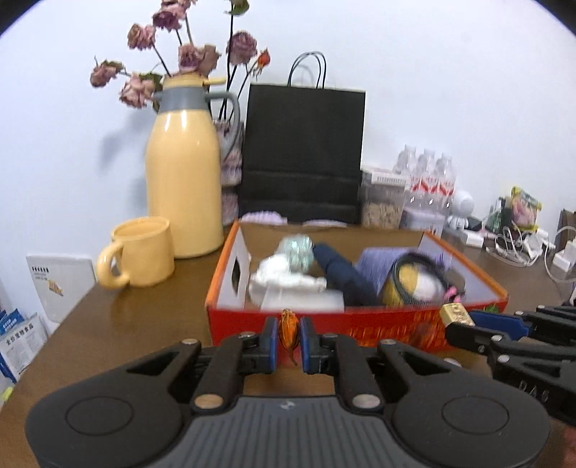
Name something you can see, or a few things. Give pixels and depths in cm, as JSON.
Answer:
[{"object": "brown wooden table", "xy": [119, 324], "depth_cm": 27.3}]

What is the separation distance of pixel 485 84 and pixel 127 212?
1183 millimetres

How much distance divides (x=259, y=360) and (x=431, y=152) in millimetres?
731

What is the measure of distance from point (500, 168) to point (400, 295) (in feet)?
2.574

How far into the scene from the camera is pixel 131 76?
0.345m

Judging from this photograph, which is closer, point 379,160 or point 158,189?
point 158,189

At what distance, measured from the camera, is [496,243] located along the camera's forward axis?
0.623 m

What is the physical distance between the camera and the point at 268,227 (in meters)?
0.413

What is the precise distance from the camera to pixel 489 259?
20.70 inches

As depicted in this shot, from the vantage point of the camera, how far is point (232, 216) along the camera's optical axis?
603 mm

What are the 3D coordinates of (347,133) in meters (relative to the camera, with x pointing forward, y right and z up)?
(0.516, 0.126, 0.268)

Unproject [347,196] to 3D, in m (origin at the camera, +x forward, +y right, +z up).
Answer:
(0.573, 0.129, 0.142)

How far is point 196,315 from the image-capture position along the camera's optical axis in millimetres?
305

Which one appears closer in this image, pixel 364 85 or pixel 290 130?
pixel 290 130

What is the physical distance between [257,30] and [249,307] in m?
0.664

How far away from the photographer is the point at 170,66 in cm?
51.1

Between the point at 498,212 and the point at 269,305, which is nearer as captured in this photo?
the point at 269,305

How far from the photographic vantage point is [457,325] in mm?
168
